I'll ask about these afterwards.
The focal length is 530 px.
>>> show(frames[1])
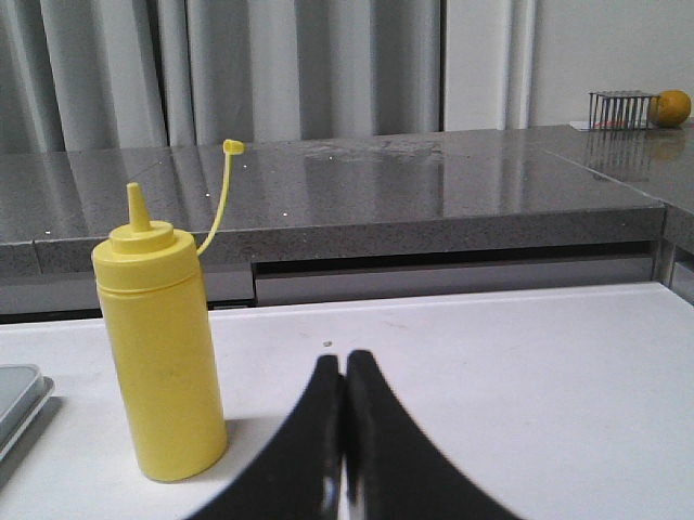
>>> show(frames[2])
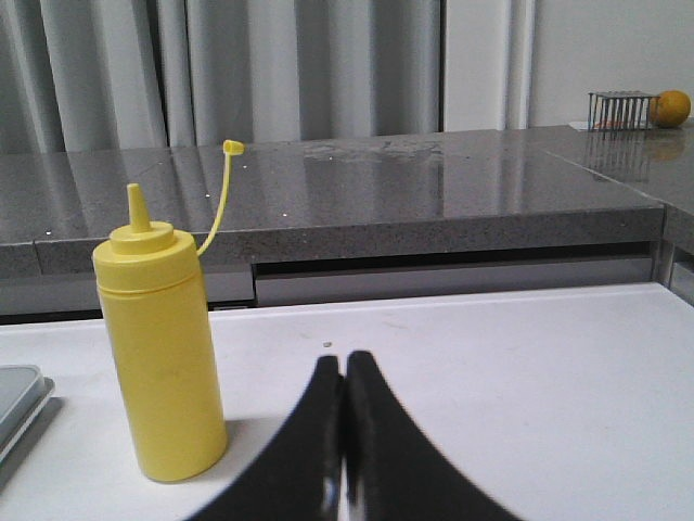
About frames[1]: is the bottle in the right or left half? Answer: left
